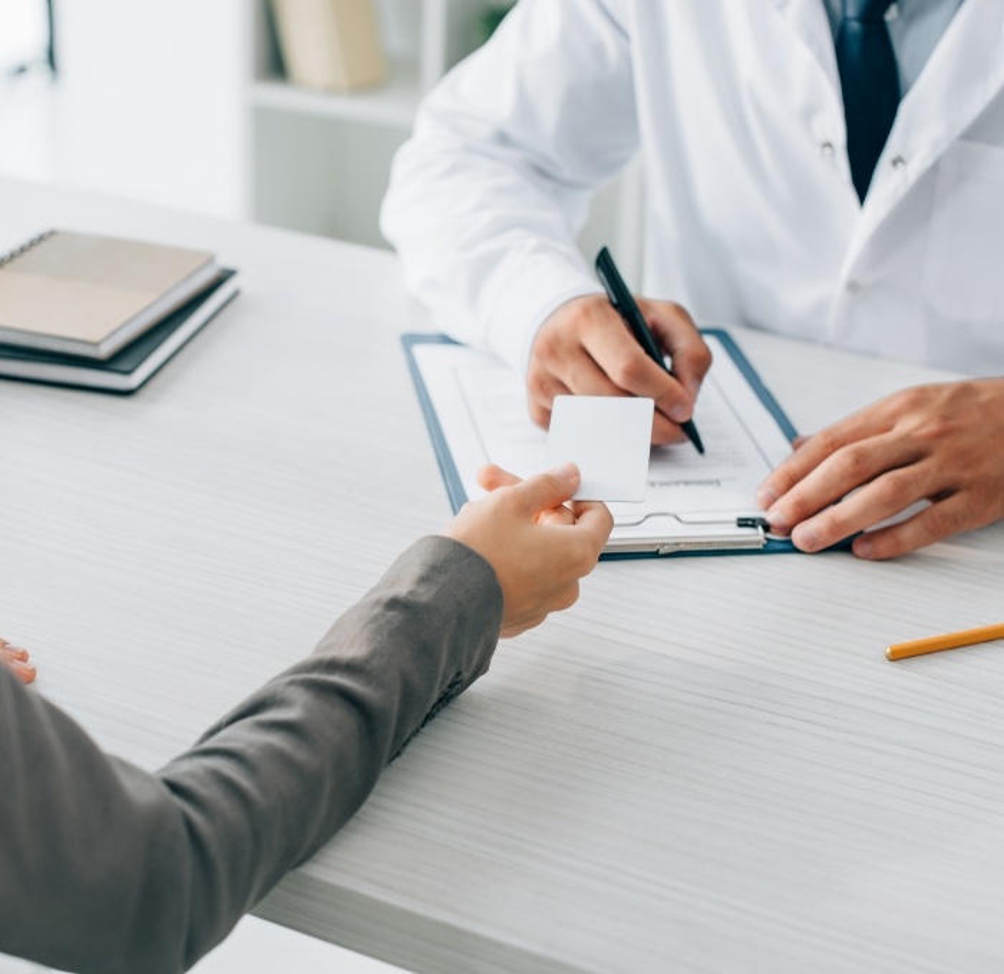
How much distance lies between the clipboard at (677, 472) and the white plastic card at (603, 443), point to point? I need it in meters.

~0.074 meters.

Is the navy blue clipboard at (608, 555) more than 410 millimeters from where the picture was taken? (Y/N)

Y.

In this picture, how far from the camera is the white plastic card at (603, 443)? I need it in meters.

~1.004 meters.

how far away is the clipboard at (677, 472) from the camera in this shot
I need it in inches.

~41.8 inches.

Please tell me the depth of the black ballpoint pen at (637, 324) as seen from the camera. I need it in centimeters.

~112.5 centimeters.

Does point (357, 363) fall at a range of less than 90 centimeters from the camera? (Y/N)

N.

